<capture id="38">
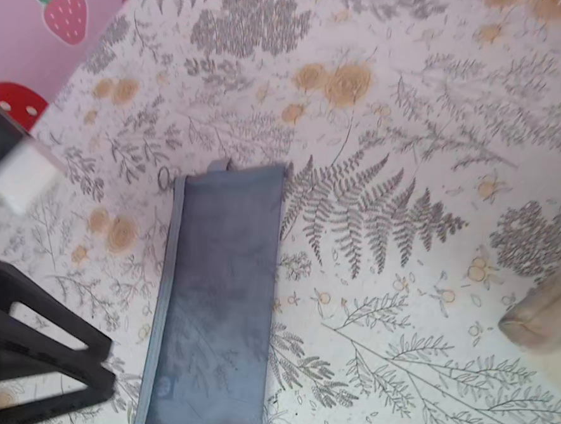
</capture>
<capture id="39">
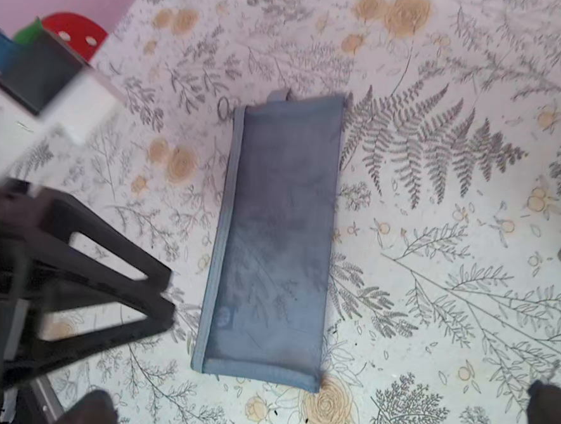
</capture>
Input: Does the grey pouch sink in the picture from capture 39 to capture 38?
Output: yes
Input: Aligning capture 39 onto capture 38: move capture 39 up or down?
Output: down
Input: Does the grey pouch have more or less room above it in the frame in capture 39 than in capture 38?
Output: less
